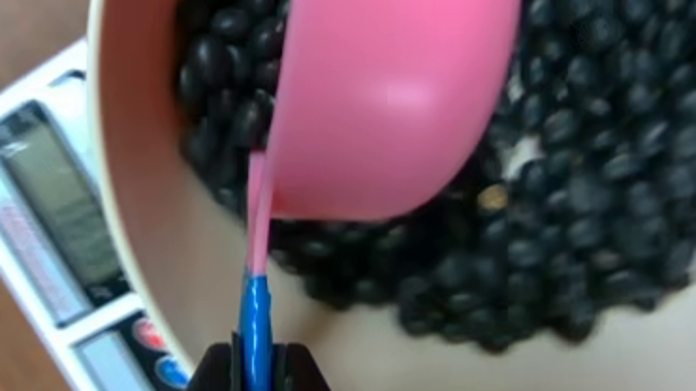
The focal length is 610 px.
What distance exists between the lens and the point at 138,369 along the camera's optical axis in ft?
0.630

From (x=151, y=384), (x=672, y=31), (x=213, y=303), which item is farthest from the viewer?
(x=151, y=384)

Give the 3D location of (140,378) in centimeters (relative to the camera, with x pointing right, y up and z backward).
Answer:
(-6.7, -5.9, -19.3)

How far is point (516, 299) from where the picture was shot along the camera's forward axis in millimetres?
157

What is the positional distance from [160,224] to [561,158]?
0.096 m

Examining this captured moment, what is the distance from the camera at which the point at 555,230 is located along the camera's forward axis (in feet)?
0.502

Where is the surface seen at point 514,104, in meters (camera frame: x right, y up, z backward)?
(0.039, 0.022, -0.151)

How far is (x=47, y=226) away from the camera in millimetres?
181

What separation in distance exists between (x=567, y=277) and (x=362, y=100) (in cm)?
9.8

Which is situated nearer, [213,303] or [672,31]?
[213,303]

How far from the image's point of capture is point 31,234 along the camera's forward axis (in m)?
0.182

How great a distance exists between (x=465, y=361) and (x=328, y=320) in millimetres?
37

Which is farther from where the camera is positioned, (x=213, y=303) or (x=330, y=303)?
(x=330, y=303)

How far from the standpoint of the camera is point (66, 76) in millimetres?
169

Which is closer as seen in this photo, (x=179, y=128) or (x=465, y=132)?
(x=465, y=132)

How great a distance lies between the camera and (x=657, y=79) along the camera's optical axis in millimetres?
149

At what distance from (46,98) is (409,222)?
0.112 meters

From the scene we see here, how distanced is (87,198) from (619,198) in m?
0.145

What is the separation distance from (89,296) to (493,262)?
0.399 ft

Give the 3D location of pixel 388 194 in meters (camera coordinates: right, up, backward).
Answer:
(0.005, 0.000, -0.088)

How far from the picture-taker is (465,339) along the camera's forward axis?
16.4cm

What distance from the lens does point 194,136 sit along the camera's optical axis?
127 mm

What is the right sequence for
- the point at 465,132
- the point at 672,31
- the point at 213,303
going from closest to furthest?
the point at 465,132
the point at 213,303
the point at 672,31
